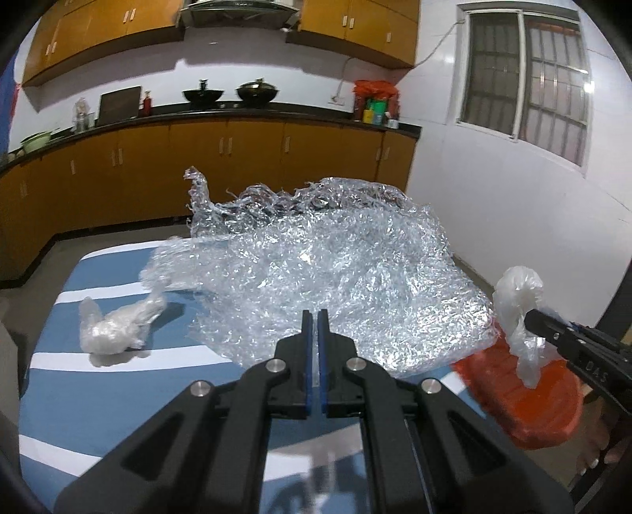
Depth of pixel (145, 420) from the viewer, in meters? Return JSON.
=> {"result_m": 0.14}
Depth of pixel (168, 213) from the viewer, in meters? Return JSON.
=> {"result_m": 1.40}
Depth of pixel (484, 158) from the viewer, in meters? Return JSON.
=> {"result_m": 1.24}
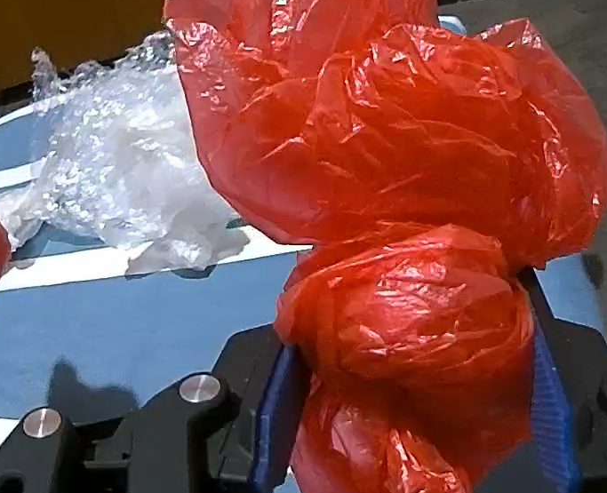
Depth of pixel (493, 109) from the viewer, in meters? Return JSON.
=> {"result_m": 0.09}
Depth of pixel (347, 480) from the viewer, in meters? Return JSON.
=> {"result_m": 0.11}
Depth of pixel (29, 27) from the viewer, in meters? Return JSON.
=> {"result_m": 1.69}
